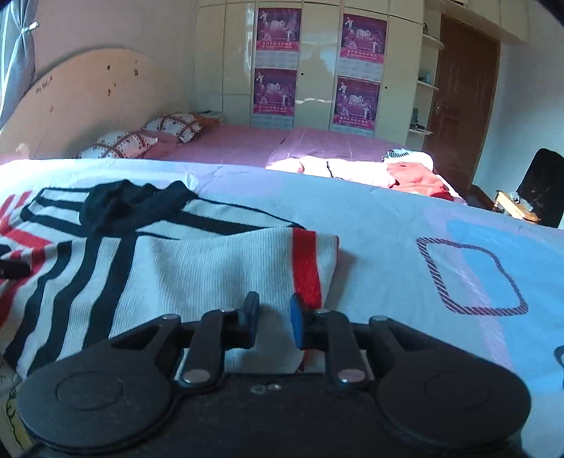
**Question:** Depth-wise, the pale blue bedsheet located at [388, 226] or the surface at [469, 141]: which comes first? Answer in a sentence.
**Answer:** Between the pale blue bedsheet located at [388, 226] and the surface at [469, 141], the one closer to the camera is the pale blue bedsheet located at [388, 226].

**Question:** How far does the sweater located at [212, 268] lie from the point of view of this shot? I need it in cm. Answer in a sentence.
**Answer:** From the viewpoint of this photo, the sweater located at [212, 268] is 17.8 cm away.

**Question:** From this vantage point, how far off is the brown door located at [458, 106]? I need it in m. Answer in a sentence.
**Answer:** Relative to the camera, the brown door located at [458, 106] sits at a depth of 2.177 m.

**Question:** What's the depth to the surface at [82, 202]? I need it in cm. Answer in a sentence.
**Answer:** The camera is separated from the surface at [82, 202] by 27.0 cm.

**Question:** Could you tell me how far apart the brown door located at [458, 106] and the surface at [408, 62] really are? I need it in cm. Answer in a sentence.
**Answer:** As the crow flies, the brown door located at [458, 106] to the surface at [408, 62] is 102.5 cm.

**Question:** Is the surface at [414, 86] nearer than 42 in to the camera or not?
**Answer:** No.

